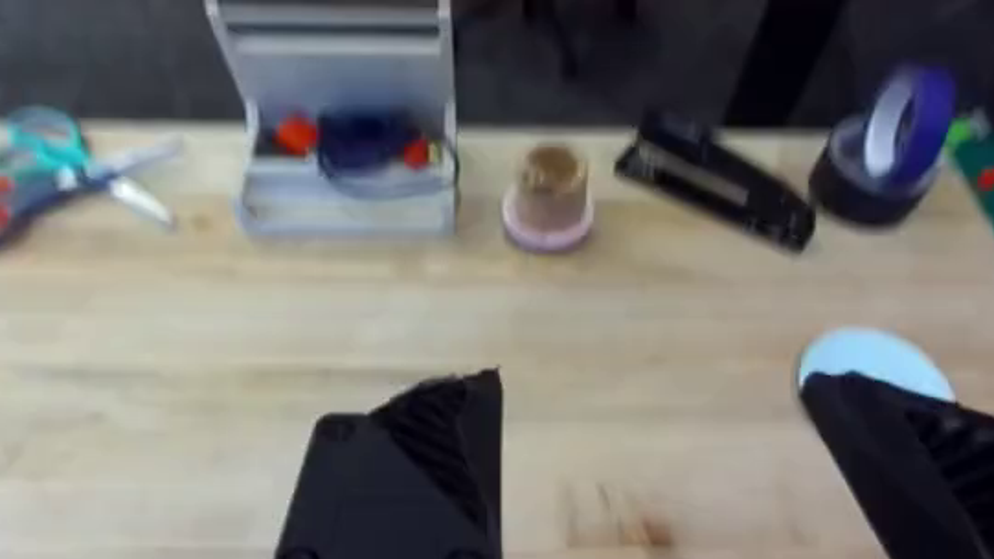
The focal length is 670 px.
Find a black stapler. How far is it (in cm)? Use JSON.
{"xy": [677, 159], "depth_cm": 58.5}
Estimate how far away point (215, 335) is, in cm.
52.7
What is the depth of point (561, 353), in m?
0.53
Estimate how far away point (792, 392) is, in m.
0.51
